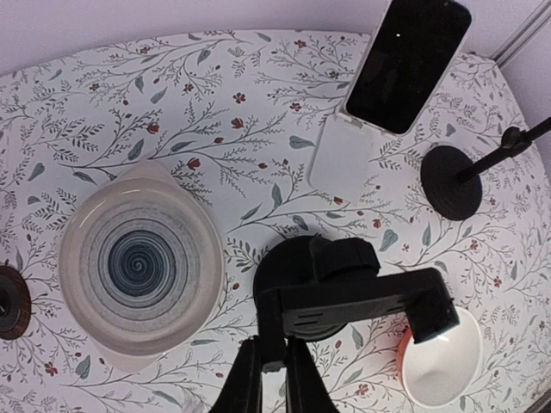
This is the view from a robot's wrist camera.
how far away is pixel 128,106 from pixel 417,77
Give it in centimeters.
~34.0 cm.
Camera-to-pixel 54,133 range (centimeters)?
~31.6 cm.
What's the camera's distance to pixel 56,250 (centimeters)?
~27.7 cm.
